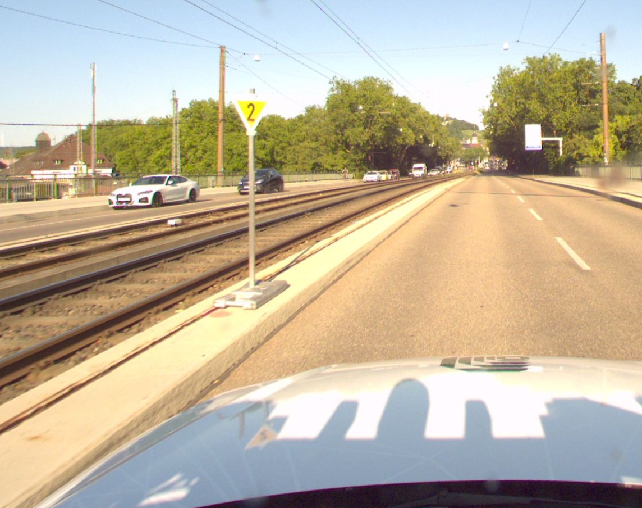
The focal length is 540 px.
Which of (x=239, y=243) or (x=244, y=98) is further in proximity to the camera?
(x=239, y=243)

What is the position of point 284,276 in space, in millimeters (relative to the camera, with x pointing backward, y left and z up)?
(-6468, 337, -225)

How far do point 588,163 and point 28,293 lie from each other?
5090 cm

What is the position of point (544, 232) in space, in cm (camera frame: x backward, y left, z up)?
(-1002, -429, 30)

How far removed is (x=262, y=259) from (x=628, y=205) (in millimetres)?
11846

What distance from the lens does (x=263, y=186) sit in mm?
36751

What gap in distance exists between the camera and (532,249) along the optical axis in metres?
8.32

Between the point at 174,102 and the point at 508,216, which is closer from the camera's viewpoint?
the point at 508,216

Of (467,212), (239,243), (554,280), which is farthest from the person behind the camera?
(467,212)

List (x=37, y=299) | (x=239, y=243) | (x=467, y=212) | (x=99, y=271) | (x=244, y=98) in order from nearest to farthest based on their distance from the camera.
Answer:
(x=244, y=98), (x=37, y=299), (x=99, y=271), (x=239, y=243), (x=467, y=212)

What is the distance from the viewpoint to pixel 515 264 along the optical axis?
7.25 m

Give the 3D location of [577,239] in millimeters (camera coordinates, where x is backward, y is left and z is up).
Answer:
(-9152, -4561, 155)

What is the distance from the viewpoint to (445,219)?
12985 mm

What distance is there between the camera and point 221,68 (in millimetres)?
45825

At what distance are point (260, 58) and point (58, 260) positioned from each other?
2412 cm

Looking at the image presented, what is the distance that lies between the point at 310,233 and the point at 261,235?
1.18m

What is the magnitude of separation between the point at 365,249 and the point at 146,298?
10.3 ft

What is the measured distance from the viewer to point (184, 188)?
1097 inches

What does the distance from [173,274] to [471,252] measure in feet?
13.7

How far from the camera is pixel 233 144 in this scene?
59.9 metres

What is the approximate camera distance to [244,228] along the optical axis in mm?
11623

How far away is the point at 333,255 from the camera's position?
7.90 metres

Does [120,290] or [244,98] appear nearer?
[244,98]
